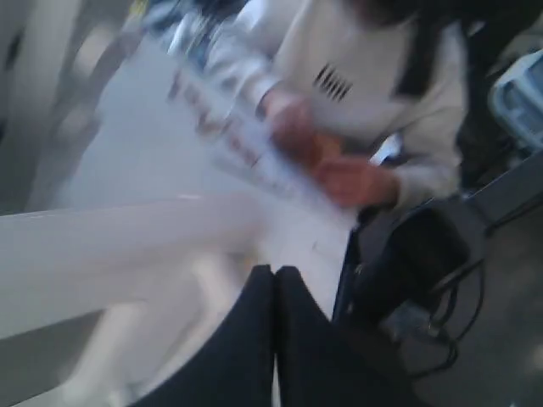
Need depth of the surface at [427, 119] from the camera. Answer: 692 millimeters
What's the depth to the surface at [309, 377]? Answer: 66 millimeters
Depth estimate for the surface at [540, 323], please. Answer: 770 millimeters
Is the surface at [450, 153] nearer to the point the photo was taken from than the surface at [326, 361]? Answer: No
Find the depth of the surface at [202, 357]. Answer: 73 millimeters
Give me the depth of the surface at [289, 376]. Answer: 69 millimeters
